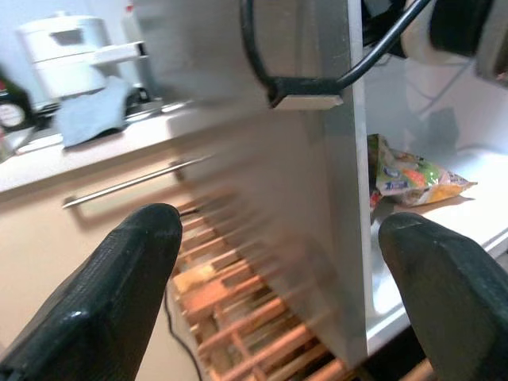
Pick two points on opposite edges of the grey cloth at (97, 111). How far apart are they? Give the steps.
Real size ≈ 12.8 cm
Endpoints: (58, 131), (128, 96)
Apparent size = √((128 − 58)² + (131 − 96)²) = 78 px
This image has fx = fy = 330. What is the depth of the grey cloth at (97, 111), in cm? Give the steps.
Distance from the camera = focal length × real size / apparent size = 330 × 12.8 / 78 = 54.2 cm
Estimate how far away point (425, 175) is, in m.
0.360
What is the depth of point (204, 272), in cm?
42.5
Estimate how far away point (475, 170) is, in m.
0.429
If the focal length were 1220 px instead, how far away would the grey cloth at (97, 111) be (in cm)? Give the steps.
Distance from the camera = focal length × real size / apparent size = 1220 × 12.8 / 78 = 200.2 cm
